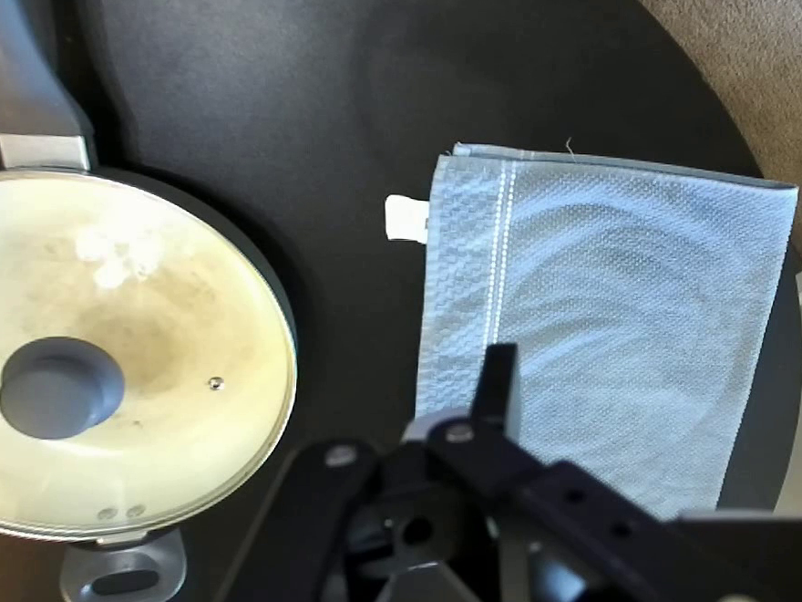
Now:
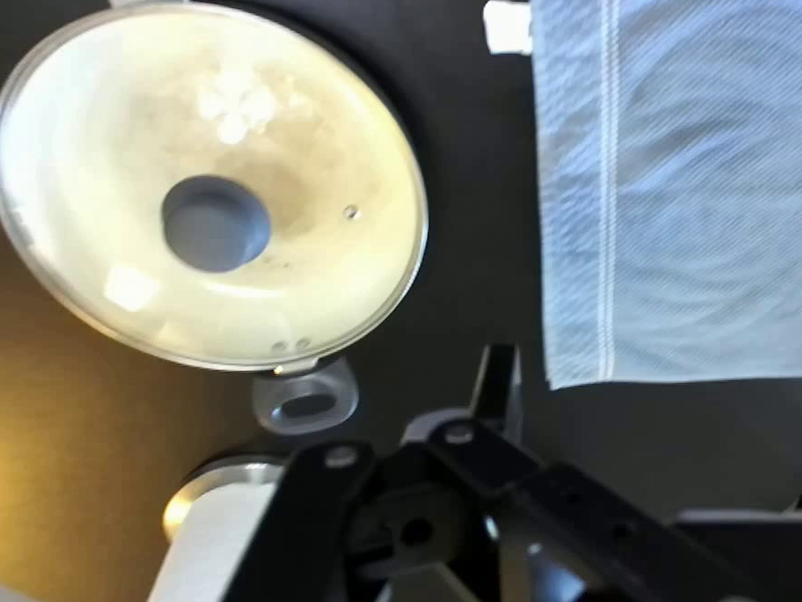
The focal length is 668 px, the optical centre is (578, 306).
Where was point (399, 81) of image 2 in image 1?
[291, 255]
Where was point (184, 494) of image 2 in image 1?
out of view
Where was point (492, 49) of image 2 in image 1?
[389, 235]
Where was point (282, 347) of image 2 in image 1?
[110, 514]
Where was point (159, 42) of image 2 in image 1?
[41, 199]
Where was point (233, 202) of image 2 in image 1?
[85, 368]
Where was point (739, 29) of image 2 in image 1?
[616, 245]
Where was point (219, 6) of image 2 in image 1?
[115, 178]
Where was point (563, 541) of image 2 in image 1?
on the gripper
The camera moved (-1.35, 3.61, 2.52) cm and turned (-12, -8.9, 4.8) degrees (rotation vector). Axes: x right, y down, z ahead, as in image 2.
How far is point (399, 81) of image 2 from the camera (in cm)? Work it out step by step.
Match in image 1: (291, 255)
Lens distortion: small
With the camera's turn undone = (291, 255) rotated by (12, 8.9, -4.8) degrees = (391, 136)
Disparity in y = 136 − 81 = 55 px
Pixels from centre = 136 − 306 = -170 px
Depth = (focal length × move down − pixels from centre × move ahead) ÷ disparity = (668 × 3.61 − (-170) × 2.52) ÷ 55 = (2411.48 − (-428.4)) ÷ 55 = 2839.88 ÷ 55 = 51.6 cm
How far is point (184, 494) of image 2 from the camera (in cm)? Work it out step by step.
Match in image 1: out of view, so can't triangulate
Estimated depth ≈ 63.9 cm
